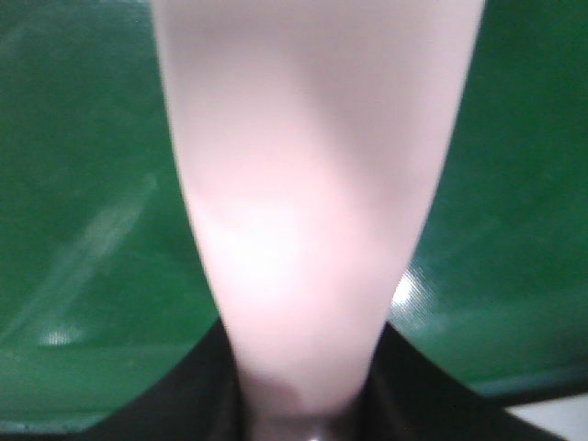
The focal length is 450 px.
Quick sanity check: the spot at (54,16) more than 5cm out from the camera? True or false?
true
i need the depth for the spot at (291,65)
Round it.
6cm
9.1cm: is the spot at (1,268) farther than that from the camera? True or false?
true
